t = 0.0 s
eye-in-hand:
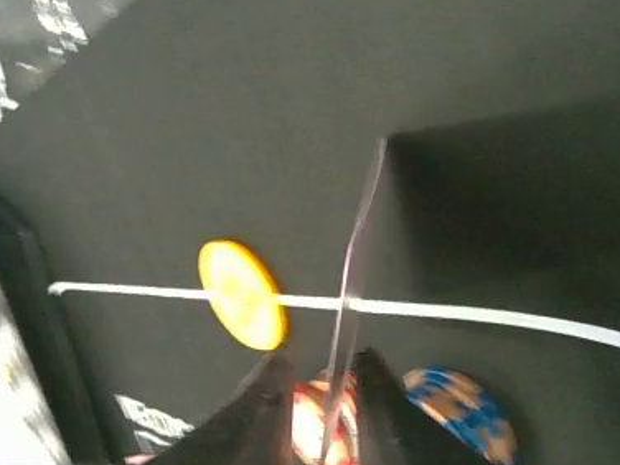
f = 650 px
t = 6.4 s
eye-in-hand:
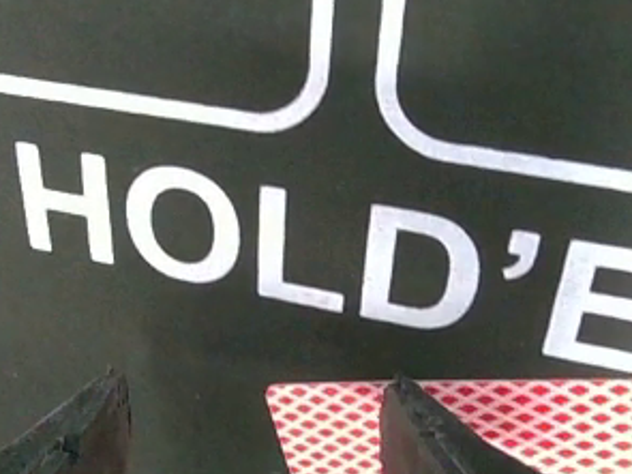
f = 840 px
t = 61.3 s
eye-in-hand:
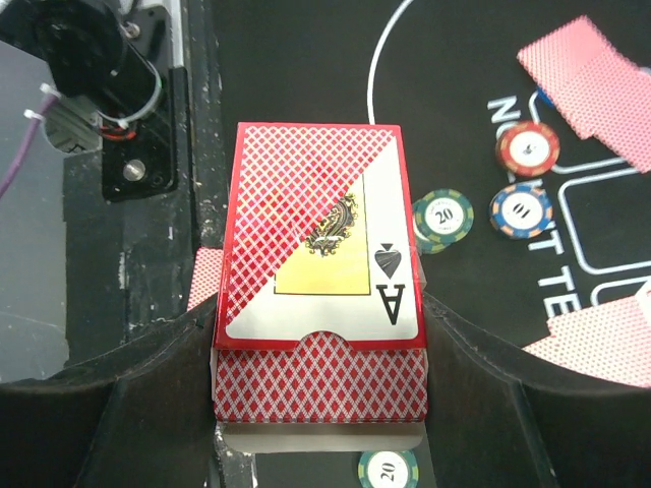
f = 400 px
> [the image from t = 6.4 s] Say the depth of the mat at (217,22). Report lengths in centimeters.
Somewhere near 12.6 centimeters.
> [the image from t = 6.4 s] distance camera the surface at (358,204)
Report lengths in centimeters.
Depth: 13.5 centimeters.
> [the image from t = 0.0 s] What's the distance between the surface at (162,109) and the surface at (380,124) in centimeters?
Roughly 12.0 centimeters in a straight line.
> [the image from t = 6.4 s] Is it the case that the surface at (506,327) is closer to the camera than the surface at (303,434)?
Yes
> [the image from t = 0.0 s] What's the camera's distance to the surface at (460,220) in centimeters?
Its depth is about 16.5 centimeters.
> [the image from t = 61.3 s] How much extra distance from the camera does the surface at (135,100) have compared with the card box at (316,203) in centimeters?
Roughly 20.3 centimeters.
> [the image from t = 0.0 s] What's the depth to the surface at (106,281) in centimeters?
I'd estimate 41.0 centimeters.
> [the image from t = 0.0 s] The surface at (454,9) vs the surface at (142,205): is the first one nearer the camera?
Yes
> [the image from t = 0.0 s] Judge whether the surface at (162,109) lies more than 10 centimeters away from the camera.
Yes
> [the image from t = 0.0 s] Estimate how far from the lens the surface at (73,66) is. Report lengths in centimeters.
31.5 centimeters or so.
